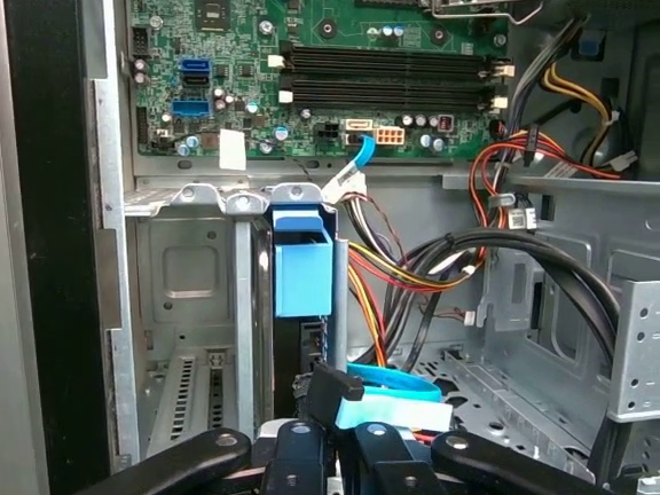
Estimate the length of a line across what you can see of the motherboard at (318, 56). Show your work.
Physical size ≈ 24.4 cm
Edges: (131, 56), (504, 56)
Size in the image = 504 - 131 = 373 px
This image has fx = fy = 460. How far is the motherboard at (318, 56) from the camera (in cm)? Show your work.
Distance from the camera = focal length × physical size / size in the image = 460 × 24.4 / 373 = 30.1 cm
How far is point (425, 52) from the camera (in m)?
0.297
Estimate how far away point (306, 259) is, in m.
0.162
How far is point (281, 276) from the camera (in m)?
0.162
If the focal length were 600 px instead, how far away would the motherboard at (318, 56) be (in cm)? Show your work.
Distance from the camera = focal length × physical size / size in the image = 600 × 24.4 / 373 = 39.2 cm
